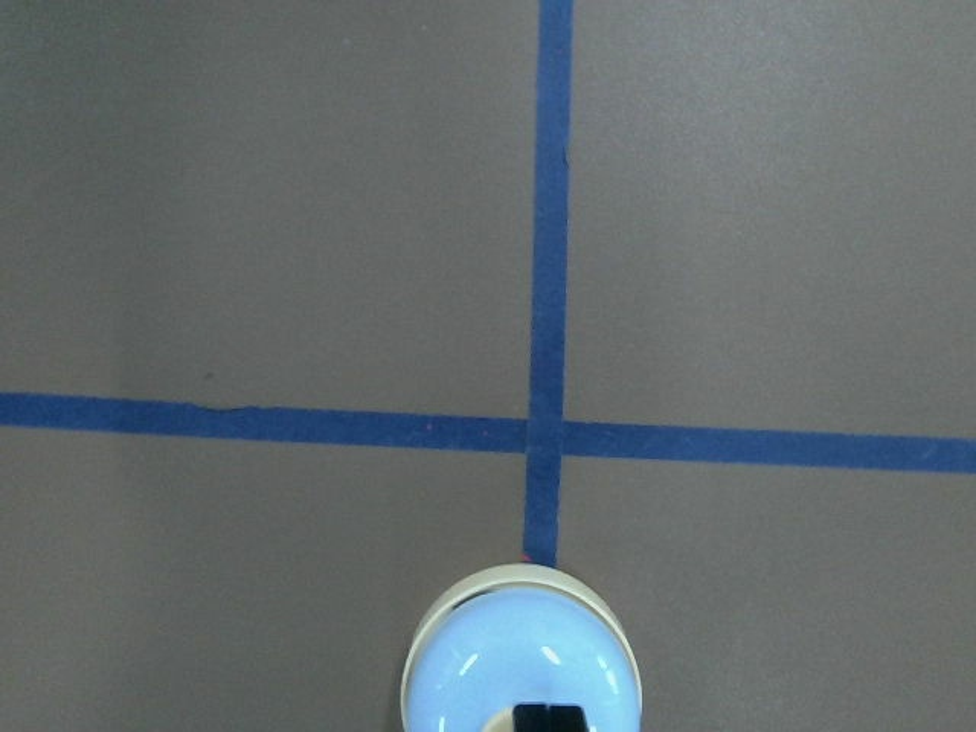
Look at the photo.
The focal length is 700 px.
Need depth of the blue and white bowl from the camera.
16.8 cm

